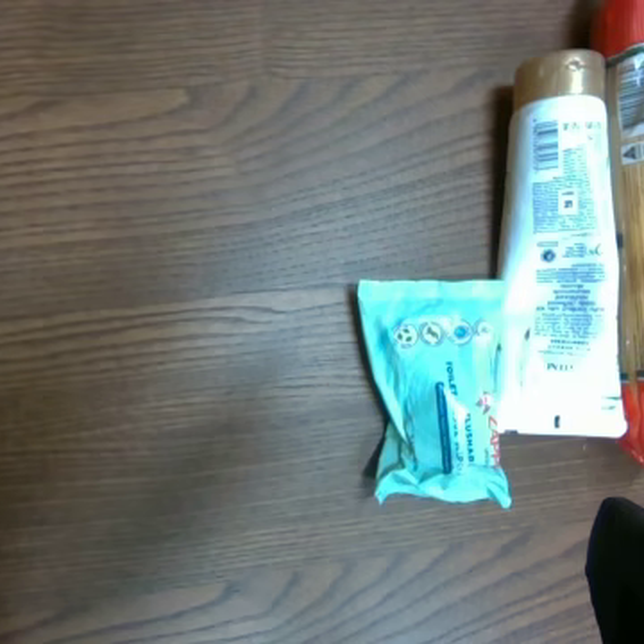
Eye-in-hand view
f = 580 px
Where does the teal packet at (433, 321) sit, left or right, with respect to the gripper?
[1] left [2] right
2
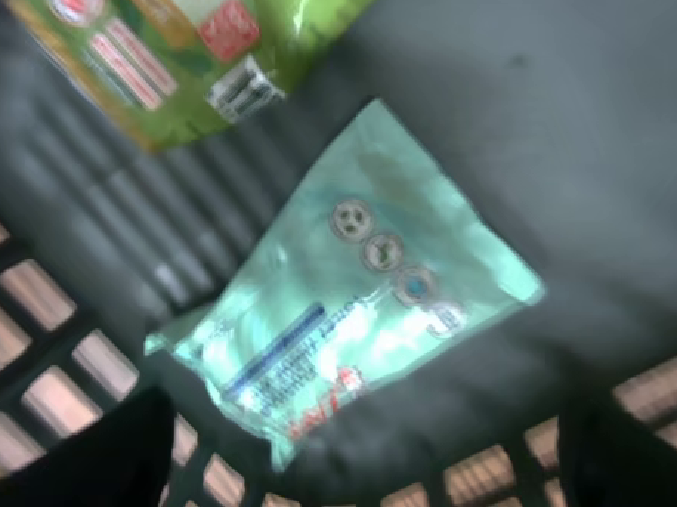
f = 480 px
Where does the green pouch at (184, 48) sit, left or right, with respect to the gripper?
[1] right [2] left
2
